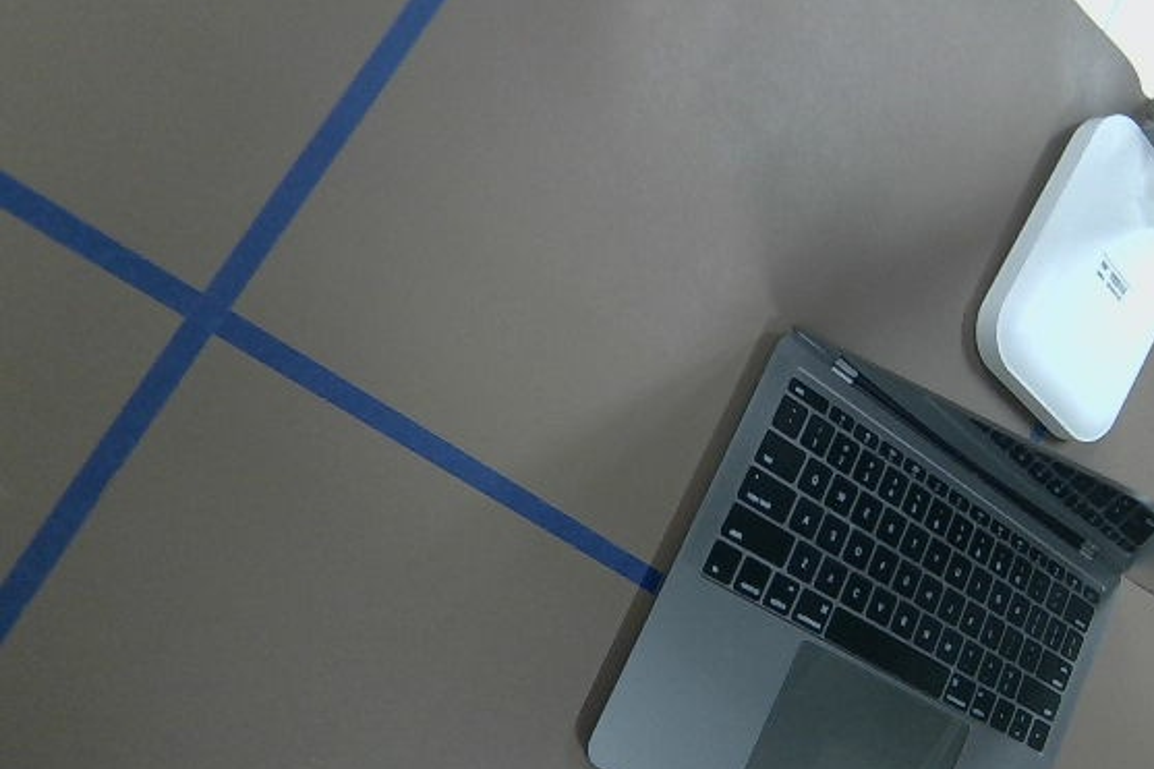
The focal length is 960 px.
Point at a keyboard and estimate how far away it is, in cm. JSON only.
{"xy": [854, 544], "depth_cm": 47.9}
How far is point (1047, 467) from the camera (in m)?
0.34
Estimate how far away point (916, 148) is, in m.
0.49
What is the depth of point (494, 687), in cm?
39.2
